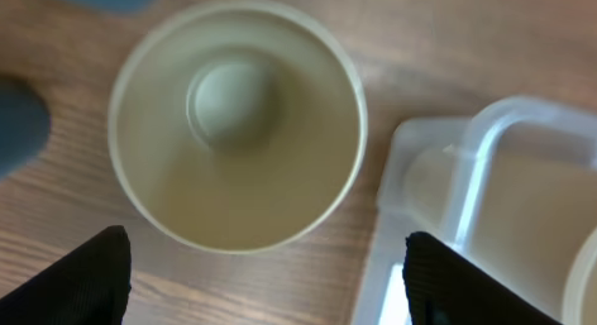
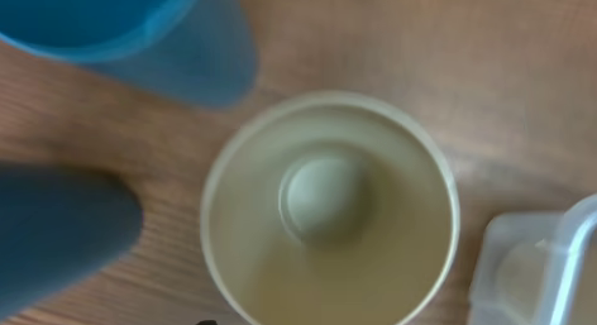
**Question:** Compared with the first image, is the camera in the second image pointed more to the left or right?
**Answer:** left

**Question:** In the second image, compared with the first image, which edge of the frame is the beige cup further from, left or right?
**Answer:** left

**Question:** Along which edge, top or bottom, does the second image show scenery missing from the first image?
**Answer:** top

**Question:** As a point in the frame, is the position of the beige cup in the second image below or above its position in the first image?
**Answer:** below

